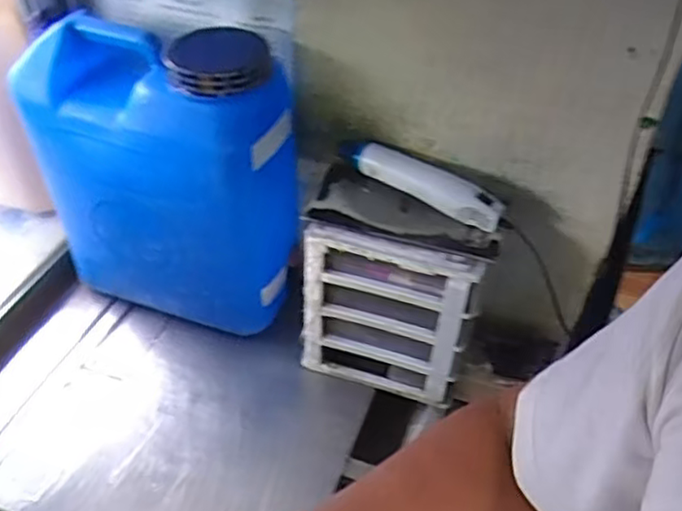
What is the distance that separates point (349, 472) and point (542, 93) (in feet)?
1.67

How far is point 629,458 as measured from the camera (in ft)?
0.88

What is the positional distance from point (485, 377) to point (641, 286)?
46.52 inches

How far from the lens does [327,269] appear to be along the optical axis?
0.79m

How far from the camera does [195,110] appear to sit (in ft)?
2.34

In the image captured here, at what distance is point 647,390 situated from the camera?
253 mm

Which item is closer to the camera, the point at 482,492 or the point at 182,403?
the point at 482,492

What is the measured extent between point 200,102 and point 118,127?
0.11 metres

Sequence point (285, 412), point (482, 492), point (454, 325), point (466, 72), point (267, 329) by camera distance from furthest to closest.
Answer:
point (267, 329) > point (285, 412) > point (454, 325) > point (466, 72) > point (482, 492)

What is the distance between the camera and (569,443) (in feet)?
1.03

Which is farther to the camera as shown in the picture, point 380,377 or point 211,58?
point 380,377

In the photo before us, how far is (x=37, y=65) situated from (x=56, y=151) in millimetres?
102

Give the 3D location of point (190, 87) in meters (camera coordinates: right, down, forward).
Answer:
(-0.162, -0.183, 0.714)

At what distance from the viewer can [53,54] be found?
785mm

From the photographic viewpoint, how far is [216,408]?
2.904ft

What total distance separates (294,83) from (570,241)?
1.307 ft

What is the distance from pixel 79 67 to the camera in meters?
0.79

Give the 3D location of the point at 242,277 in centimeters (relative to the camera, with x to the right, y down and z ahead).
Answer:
(-13.1, 2.9, 88.7)

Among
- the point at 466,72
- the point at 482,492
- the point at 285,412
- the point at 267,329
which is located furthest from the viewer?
the point at 267,329

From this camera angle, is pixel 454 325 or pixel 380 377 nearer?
pixel 454 325

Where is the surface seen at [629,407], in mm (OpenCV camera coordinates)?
(119, 63, 264)

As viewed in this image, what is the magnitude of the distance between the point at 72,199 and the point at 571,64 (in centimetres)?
63.6

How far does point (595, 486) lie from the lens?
0.995 feet
